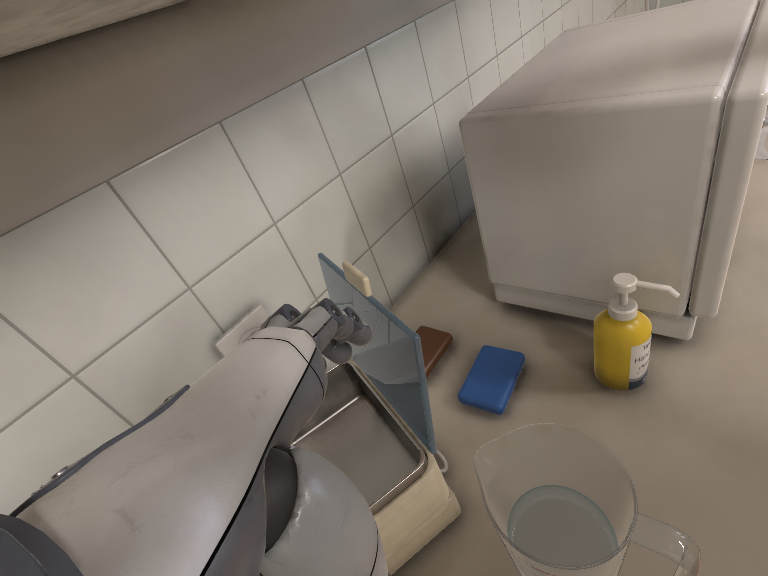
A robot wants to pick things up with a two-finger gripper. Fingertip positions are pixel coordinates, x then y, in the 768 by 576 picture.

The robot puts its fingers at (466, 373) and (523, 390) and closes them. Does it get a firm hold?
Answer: Yes

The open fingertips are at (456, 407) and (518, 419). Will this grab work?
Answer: No

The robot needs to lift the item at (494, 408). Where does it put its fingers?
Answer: [[465, 374], [523, 389]]

